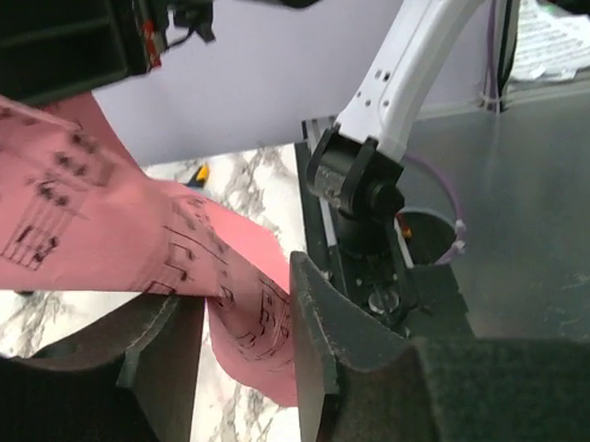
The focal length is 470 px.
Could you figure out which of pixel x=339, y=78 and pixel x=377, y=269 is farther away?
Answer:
Pixel x=339, y=78 is farther.
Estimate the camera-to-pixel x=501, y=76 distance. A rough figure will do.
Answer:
Around 72 centimeters.
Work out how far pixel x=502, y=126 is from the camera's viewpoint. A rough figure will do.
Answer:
Roughly 71 centimeters.
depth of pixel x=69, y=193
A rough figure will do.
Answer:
That's 9 centimeters.
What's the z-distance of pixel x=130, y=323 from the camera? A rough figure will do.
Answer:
Somewhere near 9 centimeters.
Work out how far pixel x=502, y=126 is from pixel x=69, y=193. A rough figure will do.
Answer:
It's about 73 centimeters.
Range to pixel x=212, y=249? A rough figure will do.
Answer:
That's 12 centimeters.
